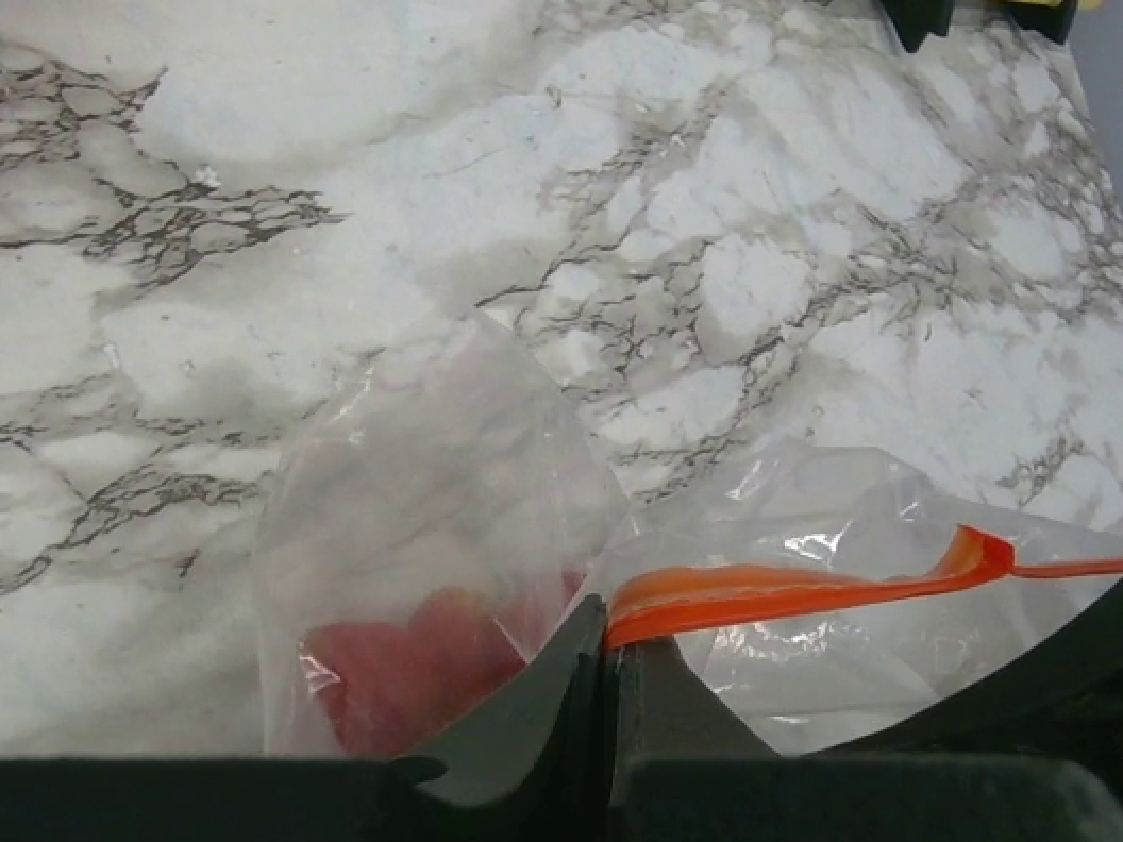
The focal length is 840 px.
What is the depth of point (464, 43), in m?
0.29
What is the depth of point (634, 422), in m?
0.31
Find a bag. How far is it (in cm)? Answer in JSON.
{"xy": [445, 507], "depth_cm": 26.0}
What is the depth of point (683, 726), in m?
0.09
